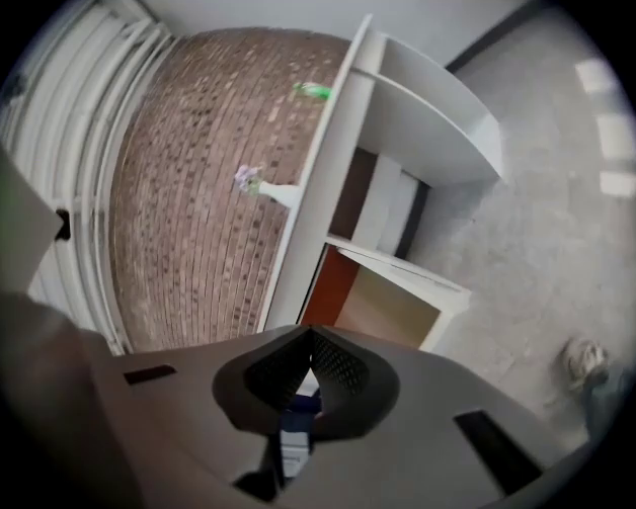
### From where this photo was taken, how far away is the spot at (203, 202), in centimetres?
77.9 centimetres

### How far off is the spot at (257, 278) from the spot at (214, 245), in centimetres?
35.3 centimetres

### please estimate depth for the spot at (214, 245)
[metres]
0.853 metres

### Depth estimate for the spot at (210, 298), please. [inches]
37.1 inches

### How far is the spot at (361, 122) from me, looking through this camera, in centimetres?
30.3 centimetres

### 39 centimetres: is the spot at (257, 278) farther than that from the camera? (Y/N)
Y

